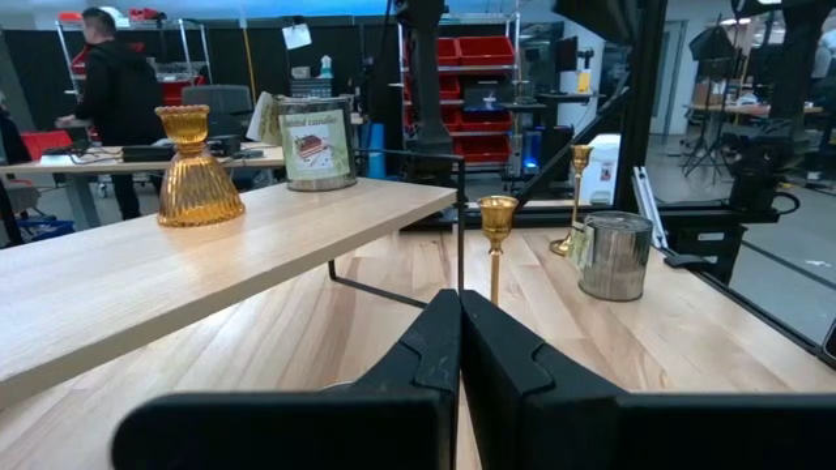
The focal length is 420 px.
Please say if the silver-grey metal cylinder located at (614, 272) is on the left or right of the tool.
Right.
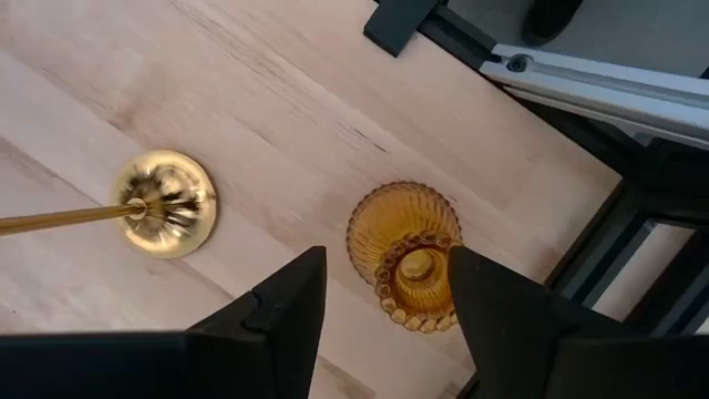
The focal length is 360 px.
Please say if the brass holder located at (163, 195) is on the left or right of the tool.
Left.
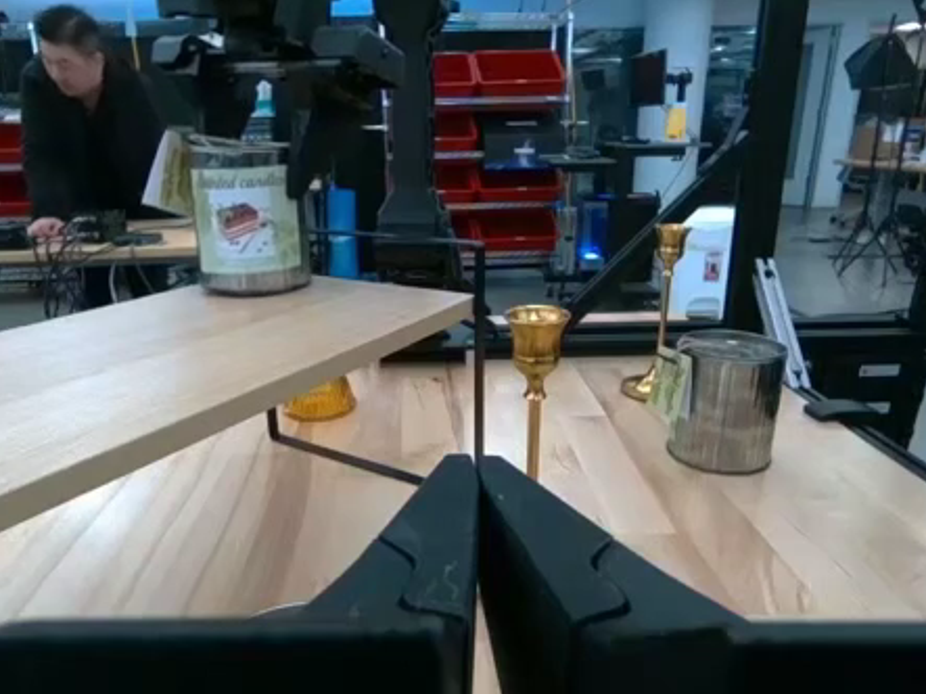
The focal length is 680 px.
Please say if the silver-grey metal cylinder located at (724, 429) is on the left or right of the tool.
Right.
